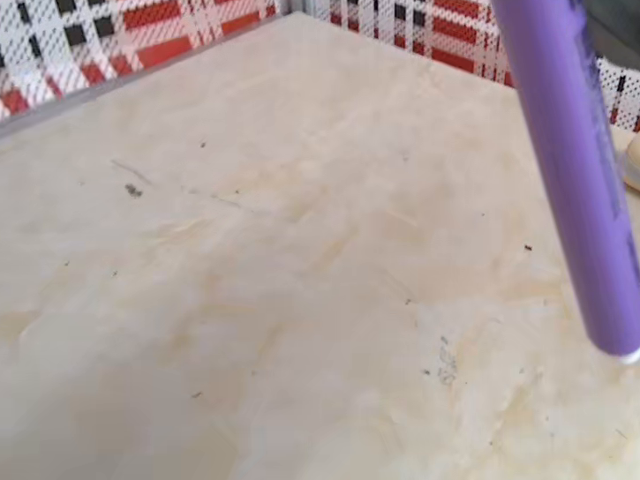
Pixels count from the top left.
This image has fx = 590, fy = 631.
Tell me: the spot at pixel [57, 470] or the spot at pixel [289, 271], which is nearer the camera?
The spot at pixel [57, 470]

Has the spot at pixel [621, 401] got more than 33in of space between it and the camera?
No

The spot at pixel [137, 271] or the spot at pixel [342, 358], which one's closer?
The spot at pixel [342, 358]

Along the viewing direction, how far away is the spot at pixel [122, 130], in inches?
26.1in

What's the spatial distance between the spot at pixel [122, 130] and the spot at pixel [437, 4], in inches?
15.8in

